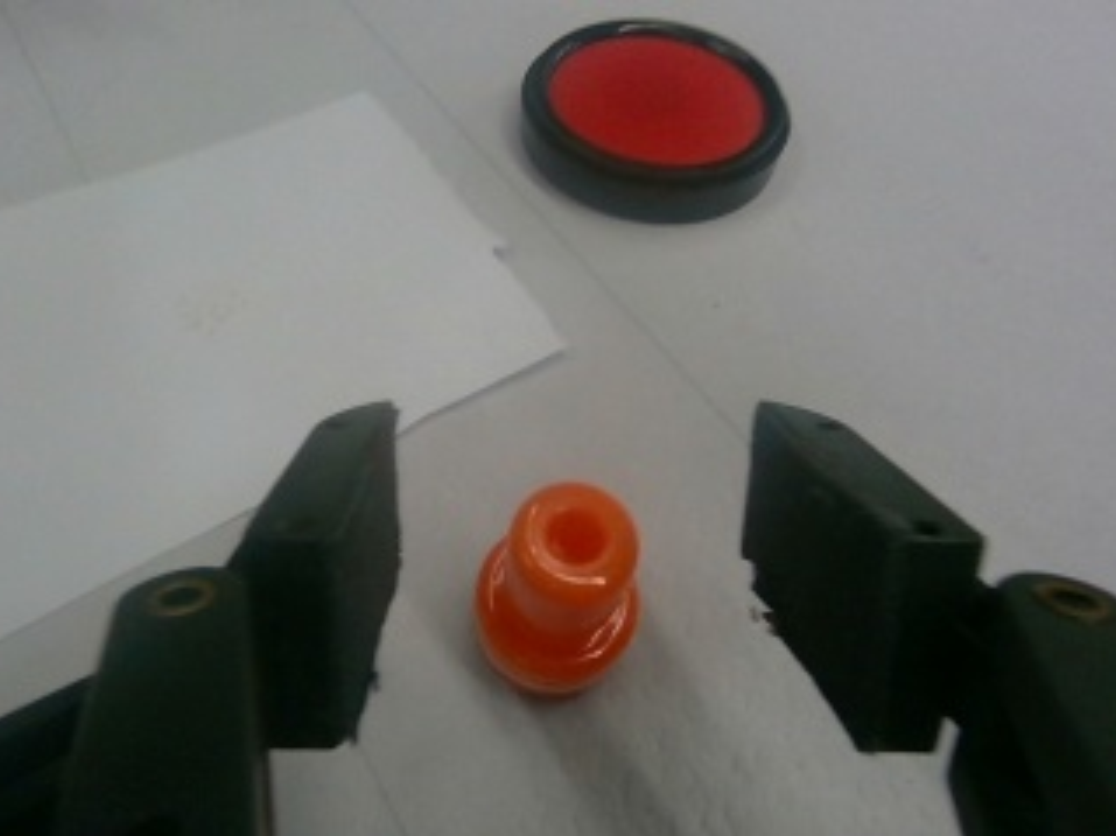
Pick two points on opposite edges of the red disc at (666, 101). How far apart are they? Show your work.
True size: about 5.6 cm
Endpoints: (550, 87), (765, 114)
Apparent size = sqrt((765 - 550)^2 + (114 - 87)^2) = 217 px
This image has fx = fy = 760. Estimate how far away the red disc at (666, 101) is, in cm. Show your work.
Distance = focal length * true size / apparent size = 760 * 5.6 / 217 = 19.6 cm
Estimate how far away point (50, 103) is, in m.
0.20
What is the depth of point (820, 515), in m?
0.08
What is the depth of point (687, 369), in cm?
16.4
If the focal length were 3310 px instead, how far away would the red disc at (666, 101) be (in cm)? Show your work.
Distance = focal length * true size / apparent size = 3310 * 5.6 / 217 = 85.4 cm
